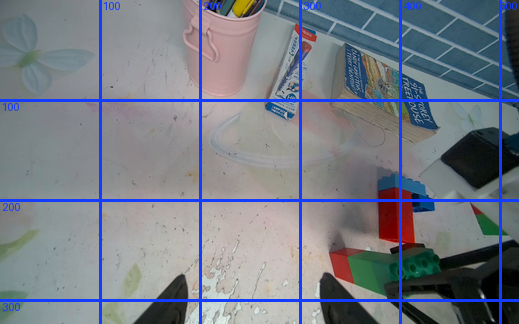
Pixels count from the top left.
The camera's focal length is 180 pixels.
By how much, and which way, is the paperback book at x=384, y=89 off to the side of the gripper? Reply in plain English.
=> The side offset from the fingertips to the paperback book at x=384, y=89 works out to 0.253 meters right.
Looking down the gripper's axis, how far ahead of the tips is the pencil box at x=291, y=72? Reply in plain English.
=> Depth-wise, along the approach, the pencil box at x=291, y=72 lies in front of the fingers by 0.303 meters.
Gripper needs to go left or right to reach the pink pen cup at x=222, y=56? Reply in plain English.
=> To line up with the pink pen cup at x=222, y=56, the gripper must shift left.
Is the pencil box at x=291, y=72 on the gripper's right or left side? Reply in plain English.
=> In the photo, the pencil box at x=291, y=72 is found to the right of the gripper.
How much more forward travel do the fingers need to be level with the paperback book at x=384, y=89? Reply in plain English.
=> The paperback book at x=384, y=89 lies ahead of the gripper tips, along the gripper axis, by 0.318 meters.
